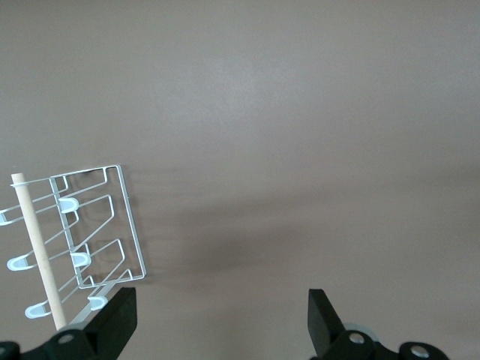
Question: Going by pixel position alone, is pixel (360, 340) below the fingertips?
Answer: Yes.

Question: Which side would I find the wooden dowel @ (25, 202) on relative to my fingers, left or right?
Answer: Should be left.

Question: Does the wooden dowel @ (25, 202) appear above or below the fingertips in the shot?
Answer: The wooden dowel @ (25, 202) appears above the fingertips in the shot.

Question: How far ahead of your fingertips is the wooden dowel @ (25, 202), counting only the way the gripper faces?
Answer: 20.7 centimeters ahead.

